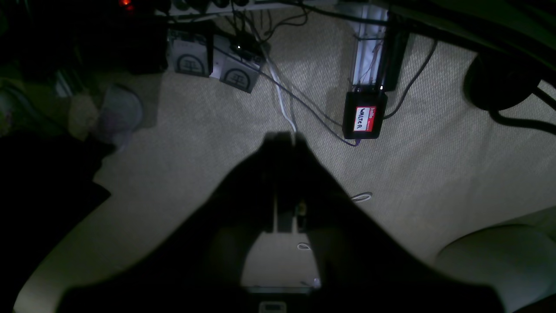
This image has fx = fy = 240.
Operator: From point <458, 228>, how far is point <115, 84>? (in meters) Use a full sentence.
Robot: The vector from point <458, 228> to point <115, 84> has a length of 1.391 m.
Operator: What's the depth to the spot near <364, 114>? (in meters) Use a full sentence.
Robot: The z-distance from the camera to the spot near <364, 114> is 0.638 m.
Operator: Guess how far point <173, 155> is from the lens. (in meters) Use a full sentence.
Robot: From where the picture was taken, point <173, 155> is about 0.839 m away.
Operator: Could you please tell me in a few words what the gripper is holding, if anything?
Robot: Nothing that can be seen
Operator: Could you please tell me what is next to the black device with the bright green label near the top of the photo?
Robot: The label on the black device is red and white, not green, and there are dark cables next to it.
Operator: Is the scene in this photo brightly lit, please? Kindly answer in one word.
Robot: No
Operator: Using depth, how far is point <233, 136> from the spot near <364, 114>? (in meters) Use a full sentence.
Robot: In the real scene, point <233, 136> and the spot near <364, 114> are separated by 0.411 m, point to point.
